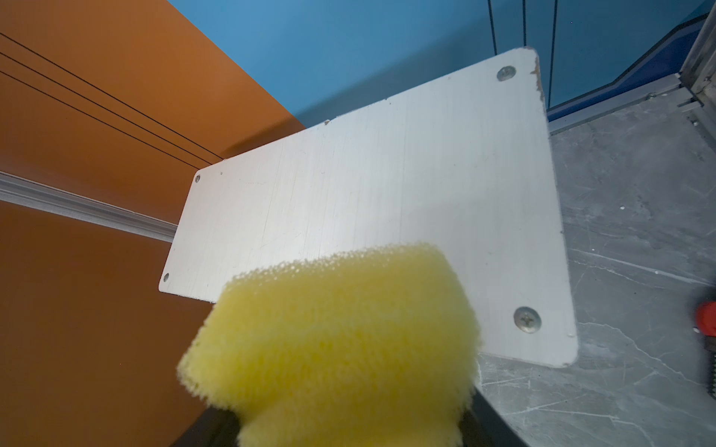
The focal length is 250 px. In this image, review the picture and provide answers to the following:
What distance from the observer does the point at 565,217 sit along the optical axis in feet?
1.387

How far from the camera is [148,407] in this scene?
0.660 m

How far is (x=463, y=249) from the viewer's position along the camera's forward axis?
16.4cm

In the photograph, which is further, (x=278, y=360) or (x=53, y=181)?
(x=53, y=181)

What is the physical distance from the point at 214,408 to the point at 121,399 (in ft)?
2.810

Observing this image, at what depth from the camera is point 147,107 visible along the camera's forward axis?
1.398 feet

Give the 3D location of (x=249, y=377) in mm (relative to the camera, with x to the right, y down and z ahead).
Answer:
(-25, 37, 63)

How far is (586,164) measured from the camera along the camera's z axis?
1.410ft

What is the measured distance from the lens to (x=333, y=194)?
0.248 m

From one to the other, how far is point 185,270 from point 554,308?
0.424 metres

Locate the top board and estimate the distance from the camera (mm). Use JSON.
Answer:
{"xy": [387, 185], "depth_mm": 215}

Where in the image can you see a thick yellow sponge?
(333, 340)

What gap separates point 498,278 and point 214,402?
0.149 m

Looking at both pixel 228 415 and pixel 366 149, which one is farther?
pixel 366 149

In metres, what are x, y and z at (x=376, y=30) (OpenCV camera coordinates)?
(0.036, -0.239, 0.341)

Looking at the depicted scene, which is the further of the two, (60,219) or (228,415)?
(60,219)

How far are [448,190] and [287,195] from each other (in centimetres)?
17.8

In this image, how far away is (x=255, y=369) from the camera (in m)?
0.063

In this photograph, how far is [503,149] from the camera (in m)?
0.170
